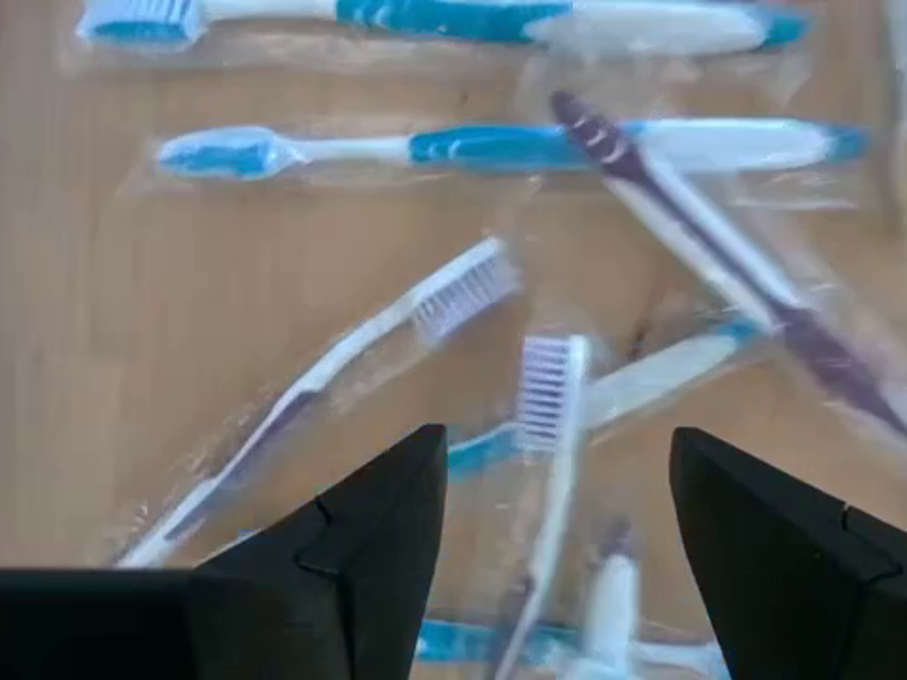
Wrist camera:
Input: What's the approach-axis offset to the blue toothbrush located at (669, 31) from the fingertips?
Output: About 0.075 m.
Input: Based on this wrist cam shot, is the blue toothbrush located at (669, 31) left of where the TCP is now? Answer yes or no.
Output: No.
